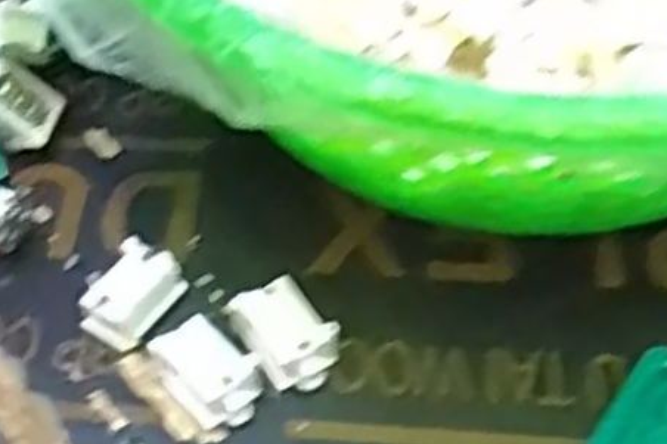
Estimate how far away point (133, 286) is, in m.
0.287
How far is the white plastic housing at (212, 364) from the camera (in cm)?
27.9
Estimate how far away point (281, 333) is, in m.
0.275
